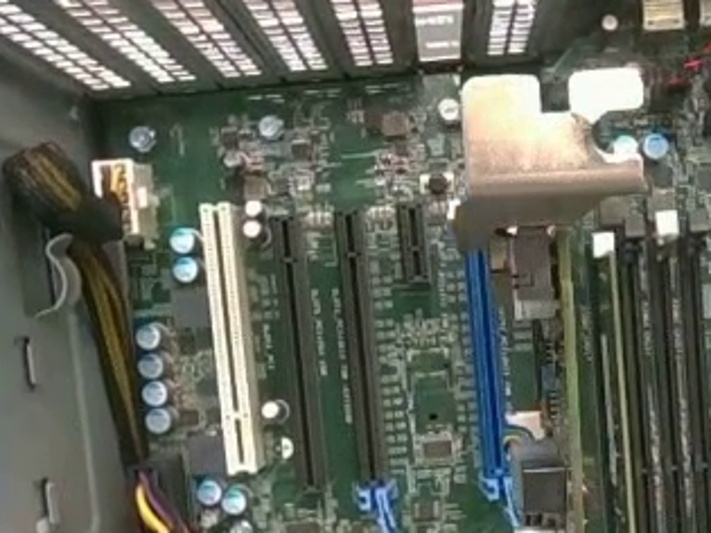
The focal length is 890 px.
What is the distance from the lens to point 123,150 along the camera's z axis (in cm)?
30.7

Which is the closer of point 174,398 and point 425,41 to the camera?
point 425,41

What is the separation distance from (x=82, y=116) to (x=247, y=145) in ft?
0.168

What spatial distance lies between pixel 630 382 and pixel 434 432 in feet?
0.220

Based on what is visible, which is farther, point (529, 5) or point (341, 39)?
point (341, 39)

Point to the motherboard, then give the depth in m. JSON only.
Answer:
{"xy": [416, 409], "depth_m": 0.293}

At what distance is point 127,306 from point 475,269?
113mm

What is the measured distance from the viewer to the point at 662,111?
0.945ft

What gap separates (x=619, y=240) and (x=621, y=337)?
1.27 inches

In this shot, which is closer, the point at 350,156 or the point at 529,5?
the point at 529,5

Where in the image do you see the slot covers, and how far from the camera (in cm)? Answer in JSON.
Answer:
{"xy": [190, 16], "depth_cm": 23.5}

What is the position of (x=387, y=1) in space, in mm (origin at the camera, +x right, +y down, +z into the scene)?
(9, -65, 231)

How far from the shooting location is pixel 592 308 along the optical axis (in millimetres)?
286

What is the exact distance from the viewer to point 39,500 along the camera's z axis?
9.61 inches

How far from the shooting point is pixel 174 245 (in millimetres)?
296

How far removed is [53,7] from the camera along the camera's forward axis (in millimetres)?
222

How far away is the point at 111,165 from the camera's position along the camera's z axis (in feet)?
0.927

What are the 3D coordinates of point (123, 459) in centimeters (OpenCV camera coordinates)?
(-7.5, 6.3, 29.7)

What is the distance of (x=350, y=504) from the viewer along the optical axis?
0.963 ft
